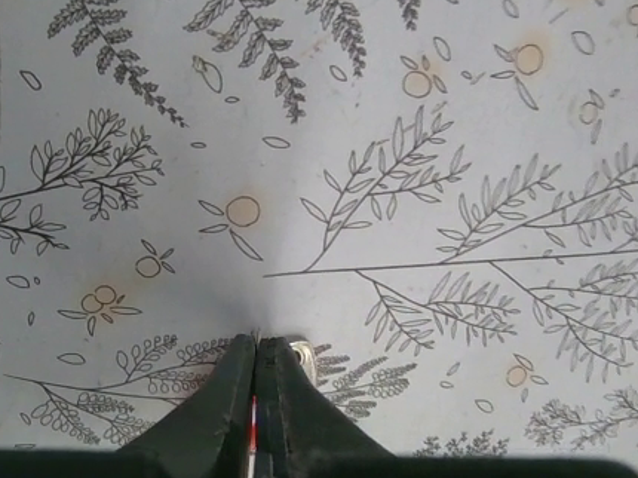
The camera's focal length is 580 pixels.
Query: Compare the depth of point column 269, row 116 and point column 617, row 256. Which is farther?
Result: Point column 617, row 256.
Query: does the camera sit more than 0.24 metres from point column 24, row 278
(yes/no)
Result: No.
Query: the depth at point column 629, row 253?
Result: 0.193 metres.
Query: Find the distance between point column 426, row 394 and the camera.
Result: 0.179 metres.
